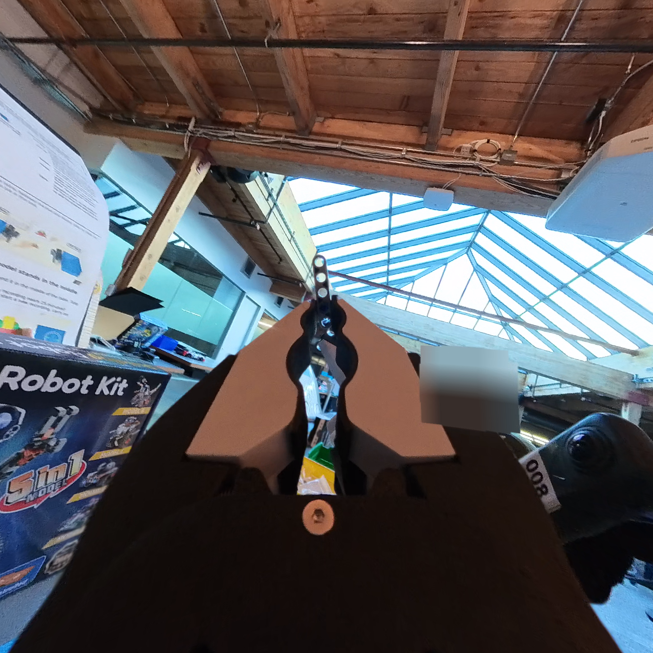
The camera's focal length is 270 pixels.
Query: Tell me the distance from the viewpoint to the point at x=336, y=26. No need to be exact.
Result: 206 cm.
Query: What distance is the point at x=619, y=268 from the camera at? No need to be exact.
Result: 393 cm.
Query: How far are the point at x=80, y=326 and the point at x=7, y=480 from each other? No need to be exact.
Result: 20 cm.
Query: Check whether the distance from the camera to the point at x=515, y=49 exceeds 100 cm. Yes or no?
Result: Yes.
